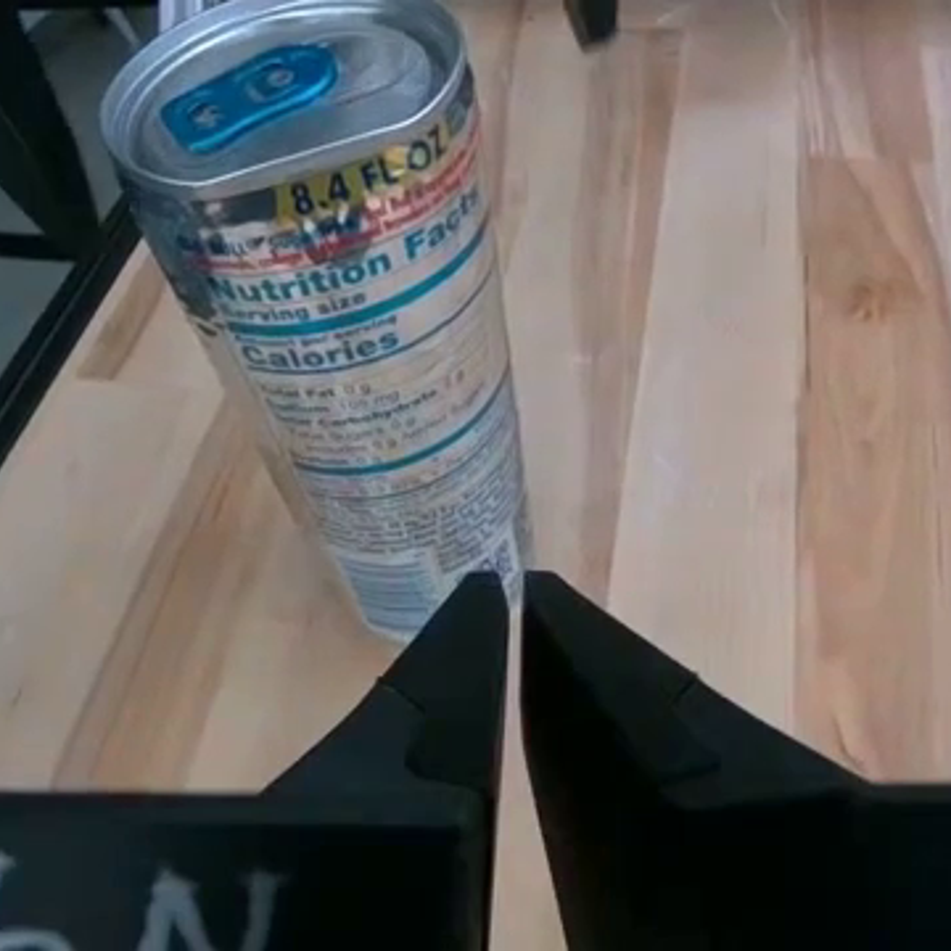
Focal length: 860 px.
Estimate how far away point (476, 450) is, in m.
0.16
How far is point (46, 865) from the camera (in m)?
0.04
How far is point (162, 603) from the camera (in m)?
0.23
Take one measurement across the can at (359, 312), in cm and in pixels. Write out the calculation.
Physical span: about 4.8 cm
Edges: (202, 342), (501, 285)
Span in the image = sqrt((501 - 202)^2 + (342 - 285)^2) = 304 px
